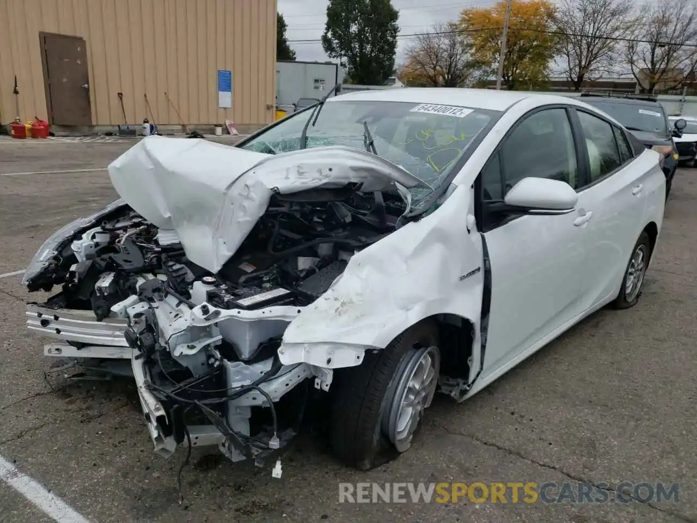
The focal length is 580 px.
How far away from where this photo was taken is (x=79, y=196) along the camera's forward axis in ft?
28.3

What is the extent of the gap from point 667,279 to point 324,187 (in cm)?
454

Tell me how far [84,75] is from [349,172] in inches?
669

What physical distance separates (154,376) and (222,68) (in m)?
20.2

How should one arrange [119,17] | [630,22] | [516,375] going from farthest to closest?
[630,22]
[119,17]
[516,375]

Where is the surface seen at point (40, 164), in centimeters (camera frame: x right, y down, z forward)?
(-628, -198, 1177)

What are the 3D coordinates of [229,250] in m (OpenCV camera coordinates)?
(-0.54, -0.05, 2.61)

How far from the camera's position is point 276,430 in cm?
231

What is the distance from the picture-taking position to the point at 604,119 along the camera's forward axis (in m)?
4.13

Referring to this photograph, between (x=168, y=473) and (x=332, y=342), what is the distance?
3.53 feet

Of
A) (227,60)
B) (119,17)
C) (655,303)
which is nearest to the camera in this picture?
(655,303)

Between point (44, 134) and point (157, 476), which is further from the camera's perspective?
point (44, 134)

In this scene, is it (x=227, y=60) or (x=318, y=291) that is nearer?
(x=318, y=291)

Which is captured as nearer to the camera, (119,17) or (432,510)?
(432,510)

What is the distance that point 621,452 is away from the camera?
9.51 feet

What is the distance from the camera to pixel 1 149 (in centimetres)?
1350

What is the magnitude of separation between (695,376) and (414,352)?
90.6 inches

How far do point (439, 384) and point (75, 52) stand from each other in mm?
17130

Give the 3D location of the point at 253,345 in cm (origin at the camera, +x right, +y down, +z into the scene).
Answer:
(-38, 33, 228)

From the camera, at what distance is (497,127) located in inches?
119

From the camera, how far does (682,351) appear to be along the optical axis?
4105 mm

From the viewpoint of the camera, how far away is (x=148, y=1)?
1789cm

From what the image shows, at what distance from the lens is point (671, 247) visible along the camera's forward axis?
23.6ft
